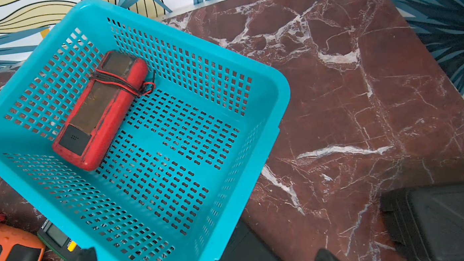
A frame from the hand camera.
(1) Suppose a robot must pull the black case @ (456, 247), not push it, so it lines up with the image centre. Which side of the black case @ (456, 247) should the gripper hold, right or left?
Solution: Left
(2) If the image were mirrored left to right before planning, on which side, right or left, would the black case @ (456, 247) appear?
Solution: Left
